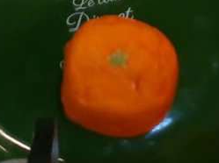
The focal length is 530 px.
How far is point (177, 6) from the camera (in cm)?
31.1
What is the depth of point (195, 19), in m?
0.31
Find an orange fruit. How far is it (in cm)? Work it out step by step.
Location: (119, 75)
Edges: (114, 137), (125, 16)
Span in pixels = sqrt((125 - 114)^2 + (137 - 16)^2) = 121 px
Physical span: about 6.3 cm
Depth = focal length * physical span / span in pixels = 530 * 6.3 / 121 = 27.6 cm
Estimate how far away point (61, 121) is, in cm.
29.4
